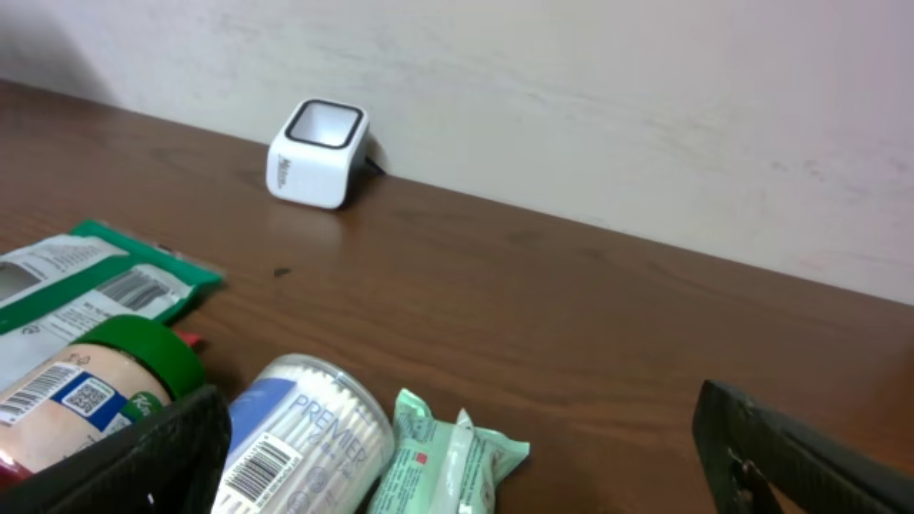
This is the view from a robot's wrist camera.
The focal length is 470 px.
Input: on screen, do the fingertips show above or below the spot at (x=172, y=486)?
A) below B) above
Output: B
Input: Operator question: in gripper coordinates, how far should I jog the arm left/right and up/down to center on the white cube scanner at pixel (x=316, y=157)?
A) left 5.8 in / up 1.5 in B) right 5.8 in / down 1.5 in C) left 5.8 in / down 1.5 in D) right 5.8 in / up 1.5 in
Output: C
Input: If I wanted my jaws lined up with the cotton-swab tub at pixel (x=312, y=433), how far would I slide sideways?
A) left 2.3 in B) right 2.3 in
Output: A
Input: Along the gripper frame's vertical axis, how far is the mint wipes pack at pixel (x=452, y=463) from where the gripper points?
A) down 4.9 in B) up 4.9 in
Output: A
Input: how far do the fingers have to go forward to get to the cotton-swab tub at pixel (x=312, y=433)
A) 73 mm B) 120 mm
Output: A
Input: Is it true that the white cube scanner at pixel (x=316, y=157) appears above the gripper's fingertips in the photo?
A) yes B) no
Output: A
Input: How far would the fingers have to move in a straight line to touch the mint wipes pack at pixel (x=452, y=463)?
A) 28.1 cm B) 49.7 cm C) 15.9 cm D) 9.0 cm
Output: C
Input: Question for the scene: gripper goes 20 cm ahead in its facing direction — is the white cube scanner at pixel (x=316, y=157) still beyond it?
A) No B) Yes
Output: B
